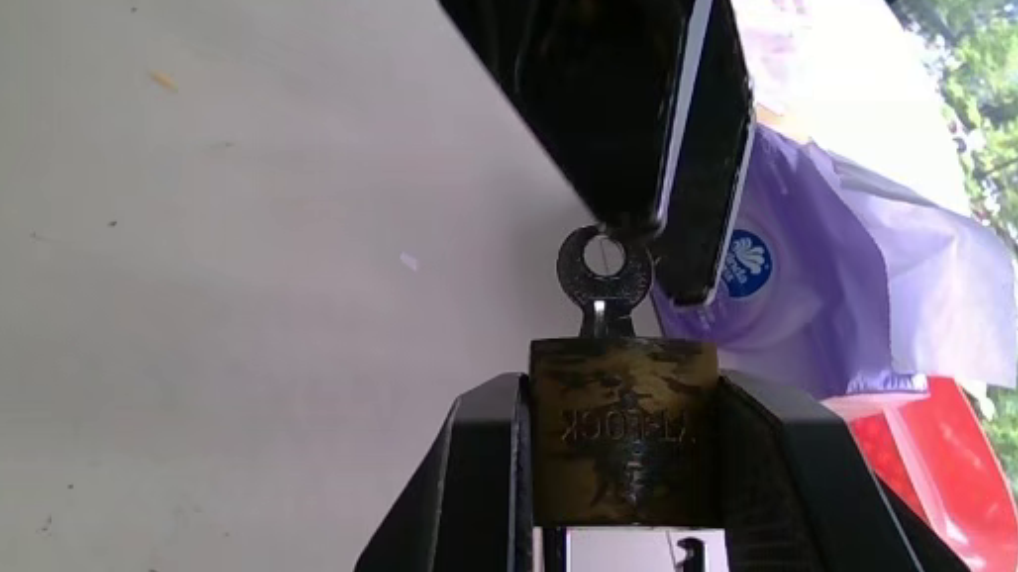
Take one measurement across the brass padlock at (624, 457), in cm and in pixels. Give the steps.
Physical span ≈ 2.3 cm
Edges: (624, 339), (624, 525)
Span in pixels = 525 - 339 = 186 px
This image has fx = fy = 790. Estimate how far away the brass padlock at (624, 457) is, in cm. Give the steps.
Depth = focal length * physical span / span in pixels = 790 * 2.3 / 186 = 9.8 cm
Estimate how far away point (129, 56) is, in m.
0.207
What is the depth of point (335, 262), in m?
0.228
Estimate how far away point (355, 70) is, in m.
0.265
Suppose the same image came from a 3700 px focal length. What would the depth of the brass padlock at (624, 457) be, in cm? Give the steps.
Depth = focal length * physical span / span in pixels = 3700 * 2.3 / 186 = 45.8 cm
